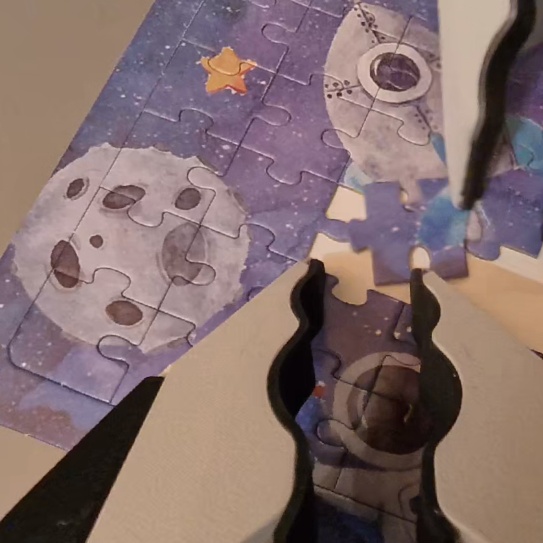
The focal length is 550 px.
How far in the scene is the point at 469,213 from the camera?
157 mm

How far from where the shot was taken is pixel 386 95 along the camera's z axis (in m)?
0.17

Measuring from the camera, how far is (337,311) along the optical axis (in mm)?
152

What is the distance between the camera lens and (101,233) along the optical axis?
0.17m

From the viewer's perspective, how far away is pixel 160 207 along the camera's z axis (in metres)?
0.17

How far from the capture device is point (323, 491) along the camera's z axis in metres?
0.14
